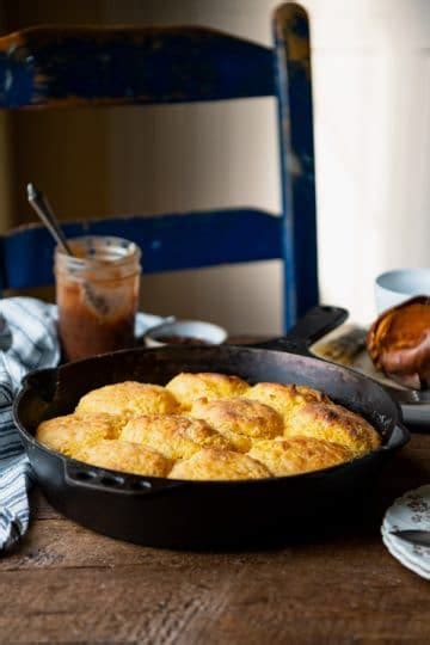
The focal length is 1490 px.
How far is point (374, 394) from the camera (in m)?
1.055
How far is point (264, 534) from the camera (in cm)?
93.9
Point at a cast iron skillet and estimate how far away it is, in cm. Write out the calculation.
Pixel: (204, 501)
Edges: (32, 461), (405, 429)
Size in the image = √((405 - 32)² + (461 - 429)²) = 374 px
Actual size ≈ 23.6 cm
Distance from the camera = focal length · actual size / size in the image = 1490 · 23.6 / 374 = 94.0 cm
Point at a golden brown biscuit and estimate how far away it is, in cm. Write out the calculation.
Pixel: (173, 435)
Edges: (123, 429), (232, 446)
Size in the image = √((232 - 123)² + (446 - 429)²) = 110 px
Actual size ≈ 7.4 cm
Distance from the camera = focal length · actual size / size in the image = 1490 · 7.4 / 110 = 100.2 cm
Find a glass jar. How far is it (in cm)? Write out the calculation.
Pixel: (97, 295)
Edges: (90, 355), (103, 237)
Size in the image = √((103 - 90)² + (355 - 237)²) = 119 px
Actual size ≈ 10.1 cm
Distance from the camera = focal length · actual size / size in the image = 1490 · 10.1 / 119 = 126.5 cm
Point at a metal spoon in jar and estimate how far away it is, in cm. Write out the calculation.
Pixel: (61, 241)
Edges: (28, 184), (104, 314)
Size in the image = √((104 - 28)² + (314 - 184)²) = 151 px
Actual size ≈ 12.7 cm
Distance from the camera = focal length · actual size / size in the image = 1490 · 12.7 / 151 = 125.3 cm
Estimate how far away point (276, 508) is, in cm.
92.2
